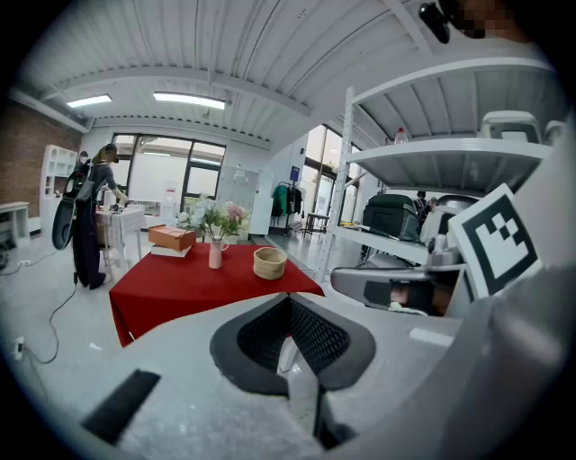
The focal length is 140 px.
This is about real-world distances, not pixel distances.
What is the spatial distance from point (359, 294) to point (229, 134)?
12.986 ft

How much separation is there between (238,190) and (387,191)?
297.0 centimetres

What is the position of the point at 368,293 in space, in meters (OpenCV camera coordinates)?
(0.081, 0.066, 0.118)

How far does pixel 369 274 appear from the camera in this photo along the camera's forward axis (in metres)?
0.122

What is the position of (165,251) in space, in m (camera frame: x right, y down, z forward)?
(-0.602, 0.111, 0.524)

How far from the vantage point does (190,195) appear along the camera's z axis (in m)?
2.893

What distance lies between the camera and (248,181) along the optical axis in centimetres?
312.1

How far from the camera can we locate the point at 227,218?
1.745 ft

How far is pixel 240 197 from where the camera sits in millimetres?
3113

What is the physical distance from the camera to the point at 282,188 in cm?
368.4

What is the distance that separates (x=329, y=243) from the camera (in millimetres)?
741

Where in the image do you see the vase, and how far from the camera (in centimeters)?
(216, 253), 55.0 centimeters

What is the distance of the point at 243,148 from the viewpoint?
124.13 inches
